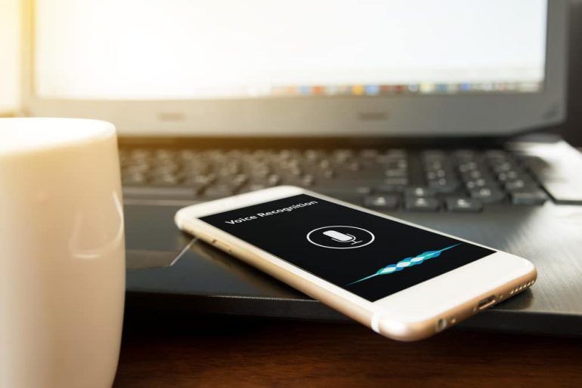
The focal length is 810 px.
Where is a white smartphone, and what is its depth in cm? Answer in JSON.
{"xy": [360, 258], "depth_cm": 31.2}
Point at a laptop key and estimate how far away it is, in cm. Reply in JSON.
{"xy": [381, 201], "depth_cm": 39.3}
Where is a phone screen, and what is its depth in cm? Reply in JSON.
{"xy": [346, 244], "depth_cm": 32.6}
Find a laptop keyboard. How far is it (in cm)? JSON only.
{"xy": [338, 175], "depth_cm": 45.4}
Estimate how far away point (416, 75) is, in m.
0.524
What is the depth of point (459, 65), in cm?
51.8
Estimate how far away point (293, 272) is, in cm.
30.0
